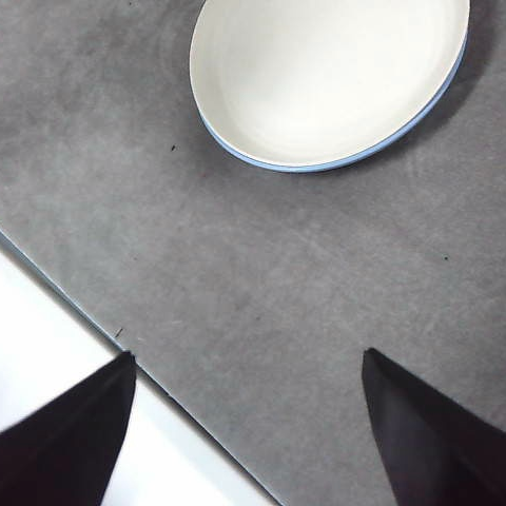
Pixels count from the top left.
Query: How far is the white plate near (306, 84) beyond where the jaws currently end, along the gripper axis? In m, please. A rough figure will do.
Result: 0.28 metres.
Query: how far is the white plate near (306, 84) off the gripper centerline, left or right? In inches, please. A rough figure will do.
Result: Right 2 inches.
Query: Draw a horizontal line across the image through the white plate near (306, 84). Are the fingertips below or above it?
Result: Below.
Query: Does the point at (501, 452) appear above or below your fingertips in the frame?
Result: Below.
